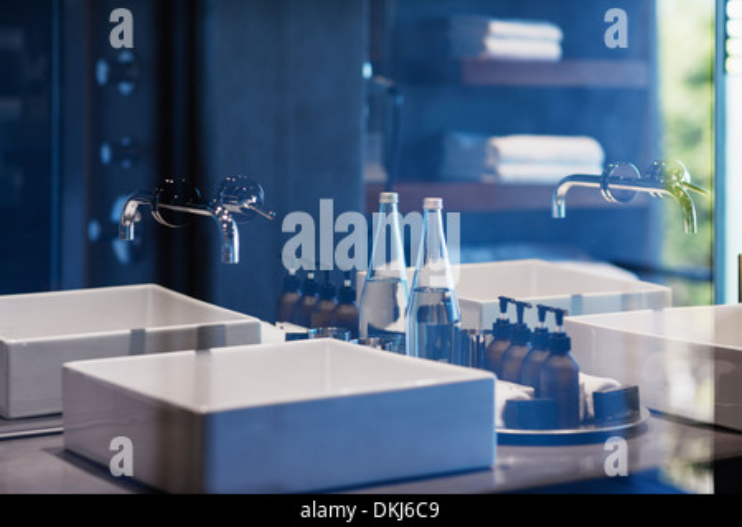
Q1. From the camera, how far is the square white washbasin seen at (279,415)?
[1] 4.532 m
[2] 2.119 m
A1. [2]

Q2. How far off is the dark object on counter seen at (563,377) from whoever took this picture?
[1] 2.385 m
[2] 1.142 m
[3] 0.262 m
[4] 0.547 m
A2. [1]

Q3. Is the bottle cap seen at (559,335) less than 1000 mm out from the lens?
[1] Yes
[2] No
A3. [2]

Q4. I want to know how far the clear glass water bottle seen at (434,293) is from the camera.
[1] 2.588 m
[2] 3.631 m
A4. [1]

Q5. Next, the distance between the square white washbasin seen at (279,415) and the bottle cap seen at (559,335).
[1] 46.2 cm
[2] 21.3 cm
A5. [1]

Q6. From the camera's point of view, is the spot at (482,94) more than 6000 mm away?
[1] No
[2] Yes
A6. [1]

